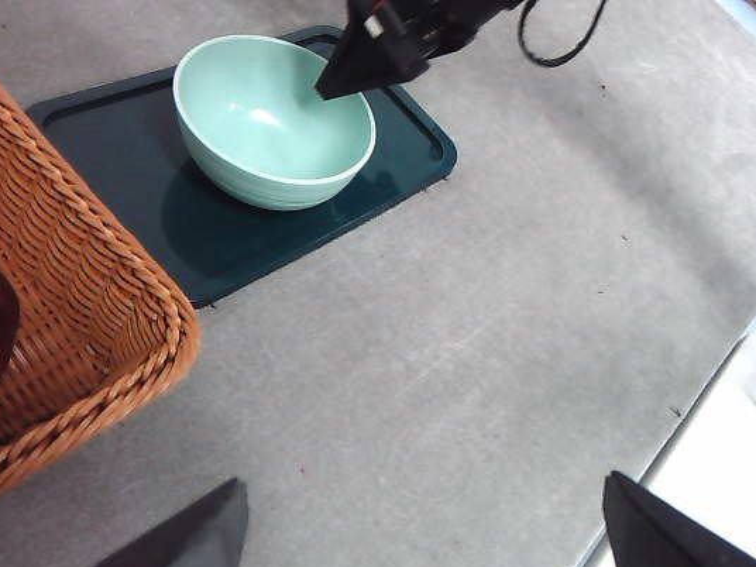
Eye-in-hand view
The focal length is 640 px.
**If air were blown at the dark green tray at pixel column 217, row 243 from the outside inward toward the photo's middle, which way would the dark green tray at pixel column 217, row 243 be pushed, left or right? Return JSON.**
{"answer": "right"}

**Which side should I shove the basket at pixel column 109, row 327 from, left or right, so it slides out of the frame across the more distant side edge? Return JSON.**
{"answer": "left"}

